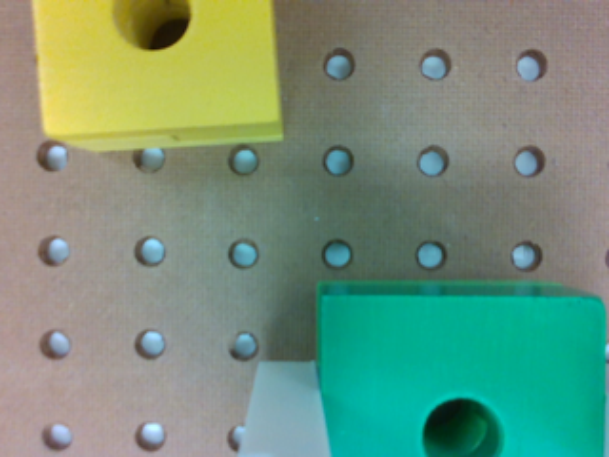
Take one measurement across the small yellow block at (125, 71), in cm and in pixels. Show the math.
True size ≈ 5.0 cm
Endpoints: (40, 76), (276, 64)
Size in pixels = √((276 − 40)² + (76 − 64)²) = 236 px
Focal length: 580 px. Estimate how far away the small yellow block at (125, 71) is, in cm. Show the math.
Distance from the camera = focal length × true size / size in pixels = 580 × 5.0 / 236 = 12.3 cm
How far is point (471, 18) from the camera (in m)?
0.15
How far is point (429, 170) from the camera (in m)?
0.16
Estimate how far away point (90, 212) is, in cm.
15.7
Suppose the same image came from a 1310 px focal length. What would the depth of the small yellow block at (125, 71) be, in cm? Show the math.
Distance from the camera = focal length × true size / size in pixels = 1310 × 5.0 / 236 = 27.8 cm
